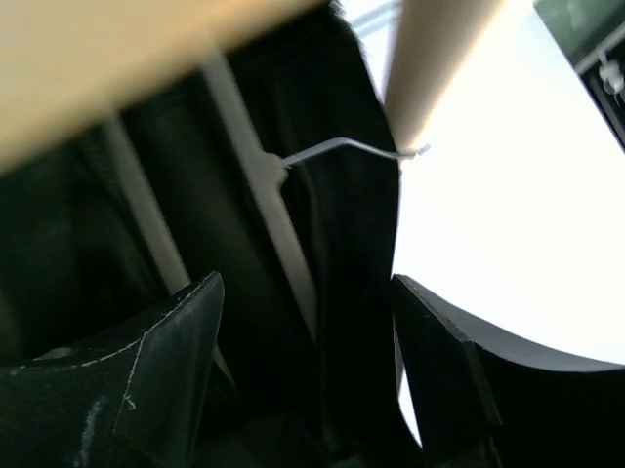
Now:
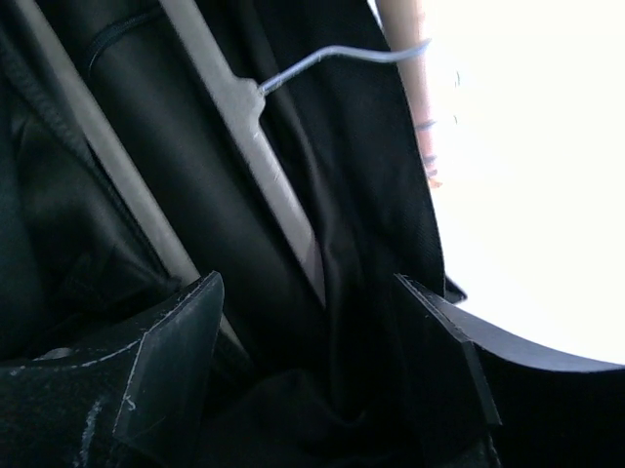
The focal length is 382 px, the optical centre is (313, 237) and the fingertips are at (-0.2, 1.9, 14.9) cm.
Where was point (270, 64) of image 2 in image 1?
[293, 145]
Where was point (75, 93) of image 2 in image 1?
[122, 150]
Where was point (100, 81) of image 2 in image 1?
[148, 145]
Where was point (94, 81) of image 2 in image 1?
[142, 143]
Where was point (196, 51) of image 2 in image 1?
[235, 130]
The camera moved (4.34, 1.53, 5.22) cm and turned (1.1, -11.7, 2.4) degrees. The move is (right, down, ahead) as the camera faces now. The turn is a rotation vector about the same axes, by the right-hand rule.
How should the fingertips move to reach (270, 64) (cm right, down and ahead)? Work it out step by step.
In image 1: (293, 145)
Lens distortion: small
With the camera's turn undone = (293, 145) rotated by (-1.1, 11.7, -2.4) degrees = (368, 151)
Parallax in x = 368 − 270 = 98 px
Pixels from centre = 368 − 313 = 55 px
Depth = (focal length × move right − pixels from centre × move ahead) / parallax = (382 × 4.34 − 55 × 5.22) / 98 = (1657.88 − 287.1) / 98 = 1370.78 / 98 = 14.0 cm
Right of the camera = (x − centre x) × depth / focal length = (270 − 313) × 14.0 / 382 = -1.6 cm
Down from the camera = (y − centre y) × depth / focal length = (64 − 237) × 14.0 / 382 = -6.3 cm
Offset = (right, down, depth) − fingertips = (-1.6, -6.3, 14.0) − (-0.2, 1.9, 14.9) = (-1.4, -8.2, -0.9) cm
Is that point where the fingertips would close? no
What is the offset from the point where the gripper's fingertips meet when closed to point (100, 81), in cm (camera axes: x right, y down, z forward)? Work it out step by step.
In image 1: (148, 145)
Lens distortion: small
With the camera's turn undone = (148, 145) rotated by (-1.1, 11.7, -2.4) degrees = (231, 163)
Parallax in x = 231 − 100 = 131 px
Pixels from centre = 231 − 313 = -82 px
Depth = (focal length × move right − pixels from centre × move ahead) / parallax = (382 × 4.34 − (-82) × 5.22) / 131 = (1657.88 − (-428.04)) / 131 = 2085.92 / 131 = 15.9 cm
Right of the camera ≈ -9.0 cm
Down from the camera ≈ -6.6 cm
Offset = (right, down, depth) − fingertips = (-9.0, -6.6, 15.9) − (-0.2, 1.9, 14.9) = (-8.8, -8.5, 1.0) cm
Is that point where the fingertips would close? no
